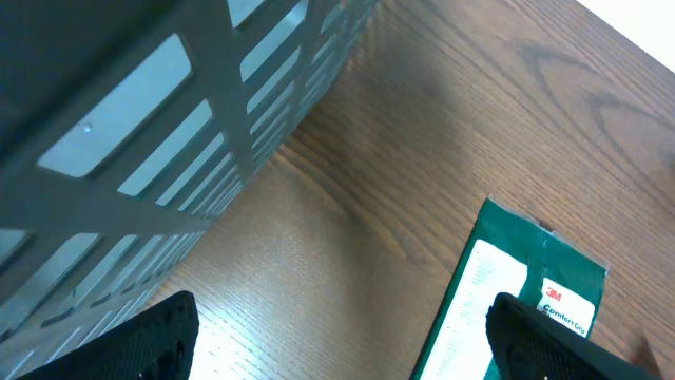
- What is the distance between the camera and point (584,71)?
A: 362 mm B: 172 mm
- A
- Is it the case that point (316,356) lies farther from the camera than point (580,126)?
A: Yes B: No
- B
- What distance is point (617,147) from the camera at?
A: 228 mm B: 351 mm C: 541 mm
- B
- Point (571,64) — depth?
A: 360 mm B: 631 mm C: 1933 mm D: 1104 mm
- A
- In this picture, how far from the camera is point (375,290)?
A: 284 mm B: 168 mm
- A
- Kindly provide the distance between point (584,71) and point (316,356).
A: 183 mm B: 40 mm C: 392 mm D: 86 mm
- C
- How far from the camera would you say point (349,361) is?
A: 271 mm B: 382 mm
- A
